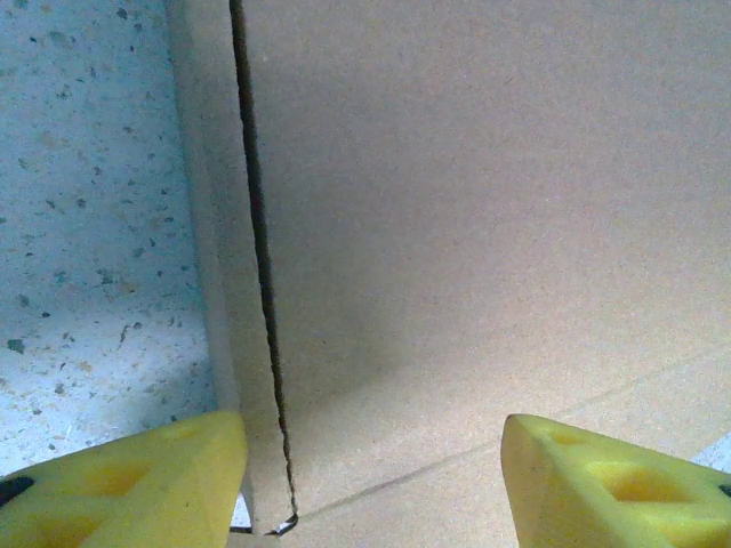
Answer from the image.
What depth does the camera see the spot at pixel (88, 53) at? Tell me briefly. Depth: 0.115 metres.
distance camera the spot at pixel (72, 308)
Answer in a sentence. Its depth is about 0.120 metres.
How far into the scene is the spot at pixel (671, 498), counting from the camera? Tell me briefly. About 0.062 metres.
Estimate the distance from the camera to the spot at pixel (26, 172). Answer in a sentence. The spot at pixel (26, 172) sits about 0.112 metres away.
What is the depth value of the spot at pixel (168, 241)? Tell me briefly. 0.129 metres, roughly.
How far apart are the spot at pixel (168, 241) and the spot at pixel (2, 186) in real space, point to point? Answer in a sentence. I'd say 0.040 metres.
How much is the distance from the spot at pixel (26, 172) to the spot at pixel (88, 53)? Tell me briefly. About 0.035 metres apart.
